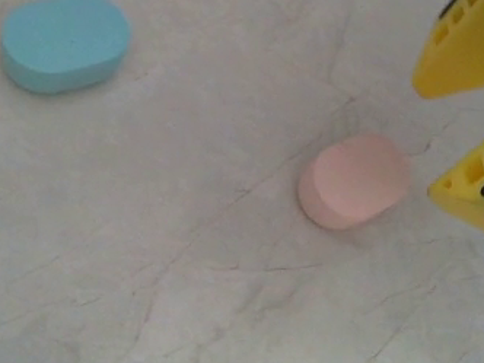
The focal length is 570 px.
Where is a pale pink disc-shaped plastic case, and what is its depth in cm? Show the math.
Pixel: (359, 175)
Endpoints: (334, 144), (371, 217)
Apparent size = √((371 − 334)² + (217 − 144)²) = 82 px
Physical size ≈ 4.0 cm
Distance = focal length × physical size / apparent size = 570 × 4.0 / 82 = 27.8 cm
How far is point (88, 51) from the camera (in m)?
0.263
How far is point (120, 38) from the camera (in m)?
0.272
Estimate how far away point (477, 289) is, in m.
0.309
